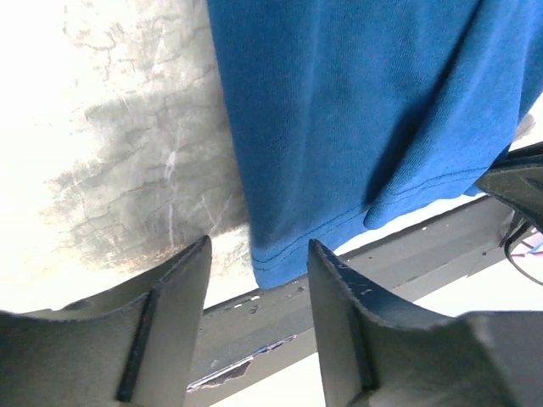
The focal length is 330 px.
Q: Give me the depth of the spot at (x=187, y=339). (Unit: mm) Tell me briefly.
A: Roughly 113 mm from the viewpoint.
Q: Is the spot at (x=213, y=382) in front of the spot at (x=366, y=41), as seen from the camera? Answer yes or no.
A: No
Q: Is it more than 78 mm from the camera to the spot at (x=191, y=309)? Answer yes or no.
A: Yes
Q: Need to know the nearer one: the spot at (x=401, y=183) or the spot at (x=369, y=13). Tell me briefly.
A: It looks like the spot at (x=369, y=13) is nearer.
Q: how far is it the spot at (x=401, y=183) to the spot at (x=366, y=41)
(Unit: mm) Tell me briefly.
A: approx 65 mm
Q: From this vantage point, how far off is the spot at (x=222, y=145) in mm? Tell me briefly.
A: Its depth is about 122 mm.
